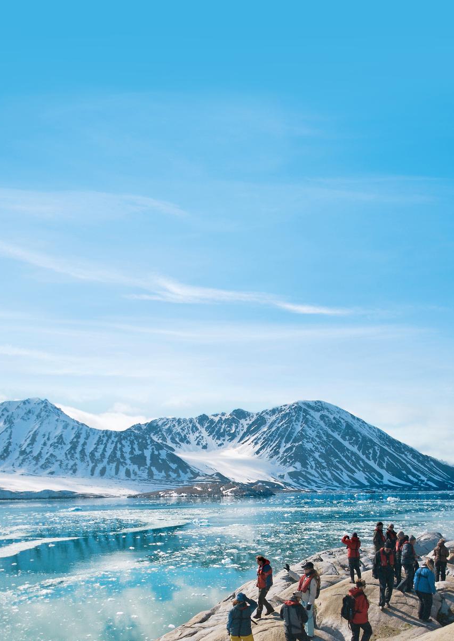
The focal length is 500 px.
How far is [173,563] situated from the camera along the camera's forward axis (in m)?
47.8

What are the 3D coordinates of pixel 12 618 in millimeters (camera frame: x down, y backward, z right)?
(17636, -29525, -12647)

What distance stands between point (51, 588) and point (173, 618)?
14084 mm

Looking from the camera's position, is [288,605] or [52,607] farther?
[52,607]

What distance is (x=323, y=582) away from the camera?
1067 inches

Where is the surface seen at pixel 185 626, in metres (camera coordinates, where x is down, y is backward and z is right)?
(14.63, -24.21, -2.01)

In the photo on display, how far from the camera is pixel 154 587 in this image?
1462 inches

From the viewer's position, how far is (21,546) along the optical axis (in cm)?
6118

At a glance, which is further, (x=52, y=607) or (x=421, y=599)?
(x=52, y=607)

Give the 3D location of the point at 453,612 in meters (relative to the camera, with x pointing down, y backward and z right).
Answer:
(11.09, -19.60, 8.53)

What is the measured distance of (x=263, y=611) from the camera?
2084cm

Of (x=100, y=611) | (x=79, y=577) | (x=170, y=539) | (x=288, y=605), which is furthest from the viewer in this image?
(x=170, y=539)

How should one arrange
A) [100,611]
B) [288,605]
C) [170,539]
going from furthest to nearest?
[170,539], [100,611], [288,605]

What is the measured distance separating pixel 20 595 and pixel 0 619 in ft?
22.1

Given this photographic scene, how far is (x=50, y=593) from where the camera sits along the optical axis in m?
36.0

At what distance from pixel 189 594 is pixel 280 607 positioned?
1542cm

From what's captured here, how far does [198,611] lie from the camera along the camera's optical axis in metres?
30.3

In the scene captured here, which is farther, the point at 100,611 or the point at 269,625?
the point at 100,611

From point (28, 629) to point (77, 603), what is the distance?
583 centimetres

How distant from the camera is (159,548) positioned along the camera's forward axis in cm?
5849

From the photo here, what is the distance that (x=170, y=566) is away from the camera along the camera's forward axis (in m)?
46.3

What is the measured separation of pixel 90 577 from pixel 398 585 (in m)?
29.7

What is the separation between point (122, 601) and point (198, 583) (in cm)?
707
